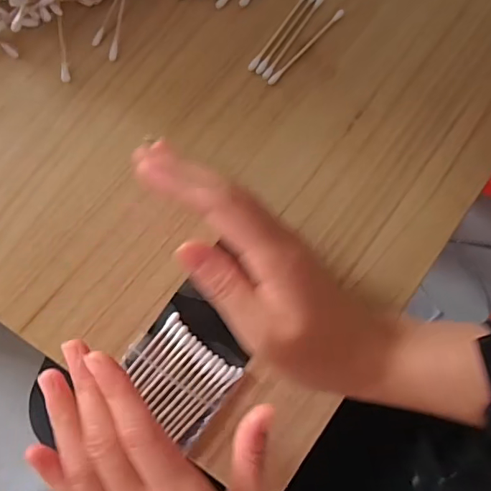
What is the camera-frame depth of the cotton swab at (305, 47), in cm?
30.0
